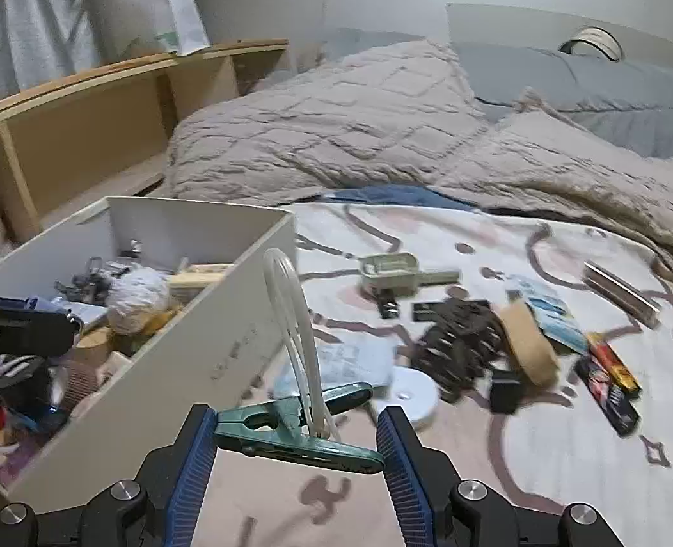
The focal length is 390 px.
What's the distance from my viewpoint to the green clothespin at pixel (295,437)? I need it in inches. 4.4 inches.
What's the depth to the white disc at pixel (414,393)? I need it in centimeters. Maybe 27.5 centimeters.
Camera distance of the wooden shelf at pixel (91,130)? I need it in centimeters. Somewhere near 85.1 centimeters.
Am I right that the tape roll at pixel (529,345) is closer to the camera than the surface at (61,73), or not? yes
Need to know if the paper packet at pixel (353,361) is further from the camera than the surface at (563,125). no
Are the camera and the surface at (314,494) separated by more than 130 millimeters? yes
